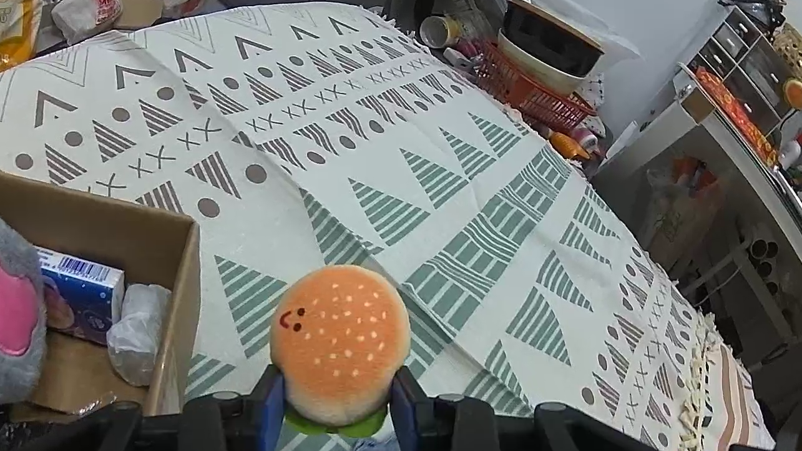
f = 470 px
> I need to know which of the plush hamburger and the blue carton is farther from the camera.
The blue carton
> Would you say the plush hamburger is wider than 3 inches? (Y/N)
N
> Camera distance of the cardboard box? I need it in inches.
7.0 inches
